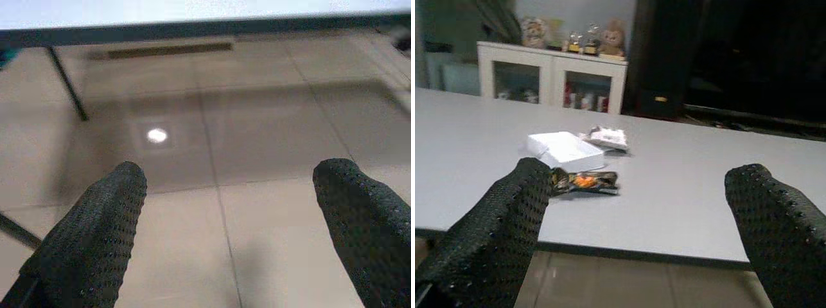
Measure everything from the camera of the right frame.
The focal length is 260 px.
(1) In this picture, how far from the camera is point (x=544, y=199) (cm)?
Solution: Approximately 9.3 cm.
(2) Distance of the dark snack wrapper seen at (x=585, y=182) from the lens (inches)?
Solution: Approximately 15.5 in.
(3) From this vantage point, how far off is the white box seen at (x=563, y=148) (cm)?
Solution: Approximately 57.6 cm.
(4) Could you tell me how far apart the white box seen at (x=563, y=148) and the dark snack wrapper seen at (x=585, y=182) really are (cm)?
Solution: Approximately 20.3 cm.
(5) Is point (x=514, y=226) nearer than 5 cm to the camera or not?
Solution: No.
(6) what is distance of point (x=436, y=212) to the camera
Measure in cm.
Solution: Approximately 32.3 cm.
